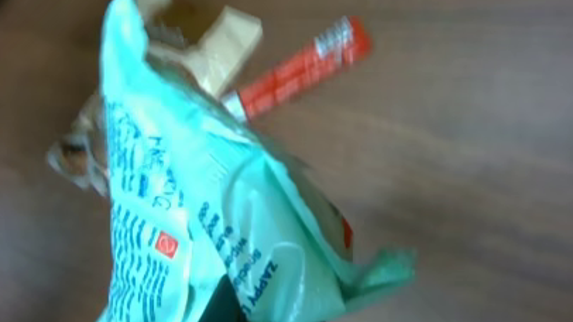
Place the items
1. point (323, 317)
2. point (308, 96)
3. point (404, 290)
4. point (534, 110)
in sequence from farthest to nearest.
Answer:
point (308, 96), point (404, 290), point (534, 110), point (323, 317)

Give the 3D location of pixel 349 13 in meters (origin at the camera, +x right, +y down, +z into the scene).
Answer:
(0.054, -0.129, 0.393)

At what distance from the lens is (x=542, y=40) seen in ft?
1.114

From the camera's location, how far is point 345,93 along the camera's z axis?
0.392m

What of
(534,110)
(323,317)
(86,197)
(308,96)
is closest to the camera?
(323,317)

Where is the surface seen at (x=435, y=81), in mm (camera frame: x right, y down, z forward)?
(118, -64, 366)

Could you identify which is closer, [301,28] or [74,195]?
[301,28]

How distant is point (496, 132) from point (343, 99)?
12.1 centimetres

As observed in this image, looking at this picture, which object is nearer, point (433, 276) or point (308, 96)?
point (433, 276)

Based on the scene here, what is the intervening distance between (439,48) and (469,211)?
0.129 metres

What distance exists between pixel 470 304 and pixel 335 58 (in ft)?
0.725

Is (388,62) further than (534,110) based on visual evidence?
Yes

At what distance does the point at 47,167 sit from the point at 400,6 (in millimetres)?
419

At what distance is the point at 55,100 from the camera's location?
517mm

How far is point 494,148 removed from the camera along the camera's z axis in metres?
0.349

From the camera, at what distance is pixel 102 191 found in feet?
1.469

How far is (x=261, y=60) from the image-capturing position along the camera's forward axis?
1.383 ft

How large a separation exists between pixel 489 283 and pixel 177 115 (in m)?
0.319

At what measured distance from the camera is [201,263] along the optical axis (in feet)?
0.314

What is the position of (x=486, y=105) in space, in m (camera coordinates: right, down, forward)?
(0.152, -0.043, 0.352)

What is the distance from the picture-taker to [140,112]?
0.105 metres

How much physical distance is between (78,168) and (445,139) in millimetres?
349

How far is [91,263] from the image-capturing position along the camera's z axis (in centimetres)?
48.7
